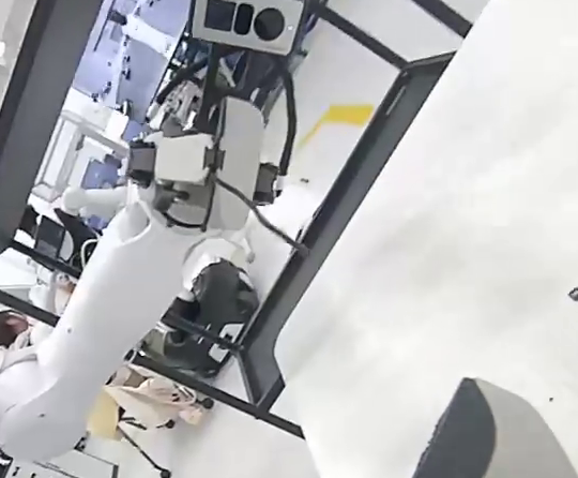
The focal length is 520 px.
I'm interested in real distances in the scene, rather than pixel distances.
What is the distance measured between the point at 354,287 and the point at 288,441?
1.08 meters

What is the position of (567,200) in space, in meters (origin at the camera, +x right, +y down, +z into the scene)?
(0.160, -0.020, 0.340)

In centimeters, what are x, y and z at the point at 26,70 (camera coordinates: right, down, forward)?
(-39.5, -25.2, 78.9)

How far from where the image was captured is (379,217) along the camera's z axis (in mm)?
528

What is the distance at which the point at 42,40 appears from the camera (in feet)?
2.60

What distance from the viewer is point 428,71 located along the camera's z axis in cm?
105.8

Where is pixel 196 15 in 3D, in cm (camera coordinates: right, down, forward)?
(-5.7, -13.0, 33.5)

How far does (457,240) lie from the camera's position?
0.41 metres

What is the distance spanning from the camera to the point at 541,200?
35.8 centimetres

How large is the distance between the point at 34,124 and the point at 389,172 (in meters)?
0.64

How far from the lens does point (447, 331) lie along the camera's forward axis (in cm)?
36.2

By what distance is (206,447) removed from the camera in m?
1.88

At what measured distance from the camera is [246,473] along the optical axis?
1.50 m

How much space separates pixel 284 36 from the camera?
35.0cm

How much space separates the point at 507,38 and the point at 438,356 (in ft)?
0.94

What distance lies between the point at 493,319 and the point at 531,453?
10.45 inches
